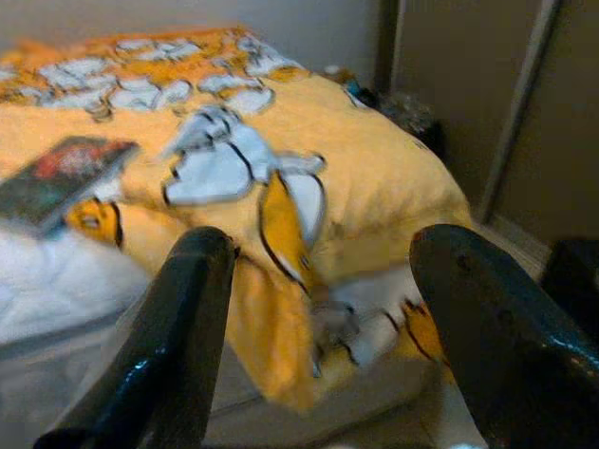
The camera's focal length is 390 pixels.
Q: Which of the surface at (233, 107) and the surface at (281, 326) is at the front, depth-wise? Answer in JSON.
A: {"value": "surface at (281, 326)"}
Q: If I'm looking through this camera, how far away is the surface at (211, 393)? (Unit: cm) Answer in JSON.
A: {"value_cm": 8.0}
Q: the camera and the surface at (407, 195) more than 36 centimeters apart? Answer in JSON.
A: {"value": true}
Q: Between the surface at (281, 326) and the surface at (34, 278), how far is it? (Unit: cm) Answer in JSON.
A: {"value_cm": 28.2}
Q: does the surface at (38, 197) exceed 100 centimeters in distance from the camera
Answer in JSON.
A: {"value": false}
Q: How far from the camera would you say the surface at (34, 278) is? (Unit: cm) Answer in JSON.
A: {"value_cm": 43.2}
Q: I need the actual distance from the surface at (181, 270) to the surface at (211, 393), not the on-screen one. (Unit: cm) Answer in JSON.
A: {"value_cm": 2.7}
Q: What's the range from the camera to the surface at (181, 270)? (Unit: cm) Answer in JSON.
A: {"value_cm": 7.4}
